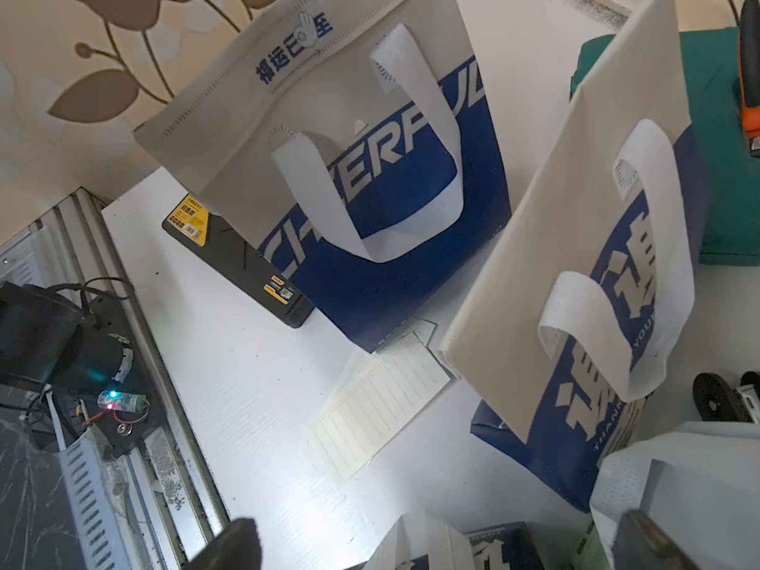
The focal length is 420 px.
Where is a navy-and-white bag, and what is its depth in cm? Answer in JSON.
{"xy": [327, 136], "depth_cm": 26.7}
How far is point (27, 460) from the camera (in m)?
0.461
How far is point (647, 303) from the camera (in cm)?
24.2
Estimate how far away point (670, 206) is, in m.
0.214
